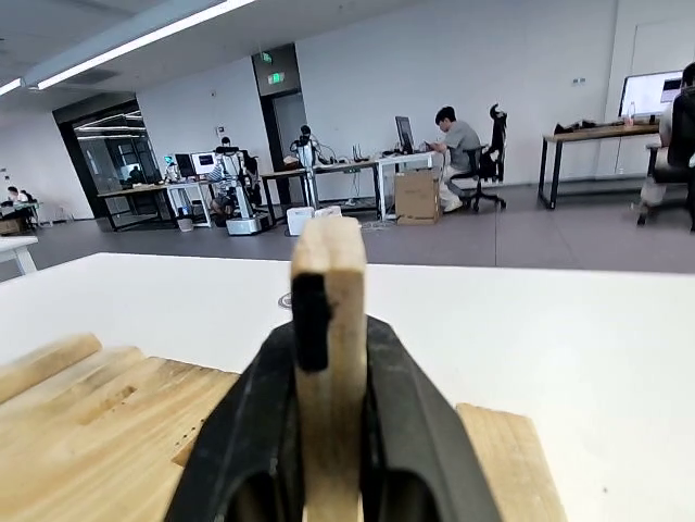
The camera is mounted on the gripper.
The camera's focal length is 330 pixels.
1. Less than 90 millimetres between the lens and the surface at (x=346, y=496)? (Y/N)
Y
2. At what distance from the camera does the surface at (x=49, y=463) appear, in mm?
164 millimetres
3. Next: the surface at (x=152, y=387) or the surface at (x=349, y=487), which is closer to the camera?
the surface at (x=349, y=487)
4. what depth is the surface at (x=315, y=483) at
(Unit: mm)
68 millimetres
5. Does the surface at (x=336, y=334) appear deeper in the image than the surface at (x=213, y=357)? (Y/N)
N
